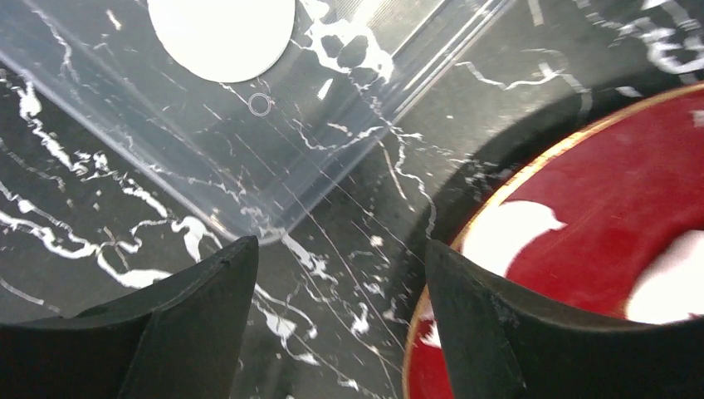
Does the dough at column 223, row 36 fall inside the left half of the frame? Yes
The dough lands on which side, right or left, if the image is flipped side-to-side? Right
